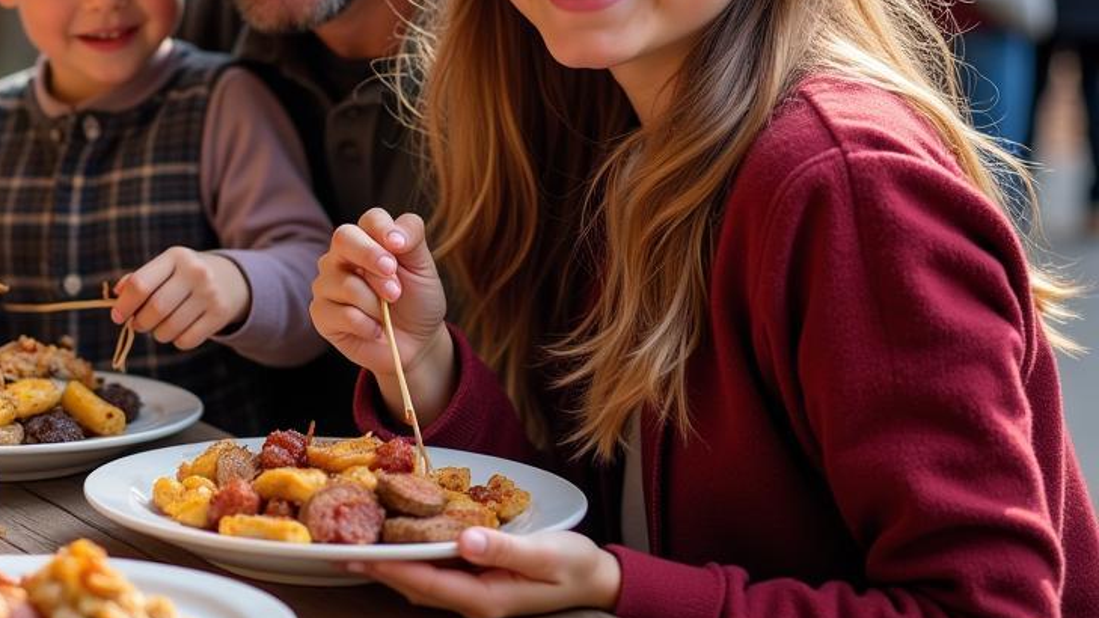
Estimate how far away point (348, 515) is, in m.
1.980
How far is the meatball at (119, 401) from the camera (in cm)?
259.4
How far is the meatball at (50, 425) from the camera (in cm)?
242.0
